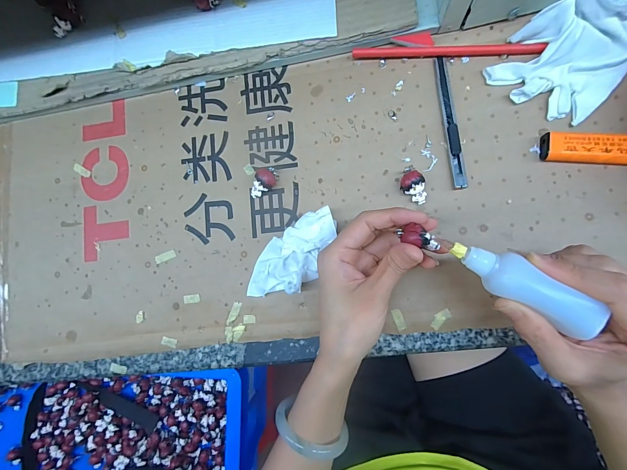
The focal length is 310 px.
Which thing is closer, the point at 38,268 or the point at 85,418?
the point at 38,268

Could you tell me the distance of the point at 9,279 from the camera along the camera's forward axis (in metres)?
0.326

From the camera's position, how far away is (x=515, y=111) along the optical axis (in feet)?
0.895

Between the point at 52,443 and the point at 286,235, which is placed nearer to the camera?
the point at 286,235

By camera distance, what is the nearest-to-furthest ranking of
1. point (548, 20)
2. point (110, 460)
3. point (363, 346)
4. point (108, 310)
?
point (363, 346), point (548, 20), point (108, 310), point (110, 460)

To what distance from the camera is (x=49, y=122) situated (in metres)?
0.331

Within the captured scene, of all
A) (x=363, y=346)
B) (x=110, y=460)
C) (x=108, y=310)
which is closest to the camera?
(x=363, y=346)

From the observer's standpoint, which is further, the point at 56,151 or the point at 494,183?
the point at 56,151

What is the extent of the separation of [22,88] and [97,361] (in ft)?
0.982

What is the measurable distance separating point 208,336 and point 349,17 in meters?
0.327

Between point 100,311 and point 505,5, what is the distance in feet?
1.556

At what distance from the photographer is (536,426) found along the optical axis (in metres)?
0.332

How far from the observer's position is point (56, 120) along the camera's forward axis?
331 mm

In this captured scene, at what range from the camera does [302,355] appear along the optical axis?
0.936ft

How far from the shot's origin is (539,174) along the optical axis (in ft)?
0.870

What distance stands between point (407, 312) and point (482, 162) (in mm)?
148

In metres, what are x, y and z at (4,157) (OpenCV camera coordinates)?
(-0.345, -0.086, 0.342)

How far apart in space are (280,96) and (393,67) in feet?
0.367

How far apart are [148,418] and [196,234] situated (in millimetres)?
441

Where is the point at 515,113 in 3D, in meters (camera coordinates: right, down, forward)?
(0.180, -0.108, 0.273)

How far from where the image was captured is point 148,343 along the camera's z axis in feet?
0.982

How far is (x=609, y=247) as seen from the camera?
0.251 metres

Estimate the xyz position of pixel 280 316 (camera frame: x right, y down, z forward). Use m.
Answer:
(-0.031, 0.075, 0.281)
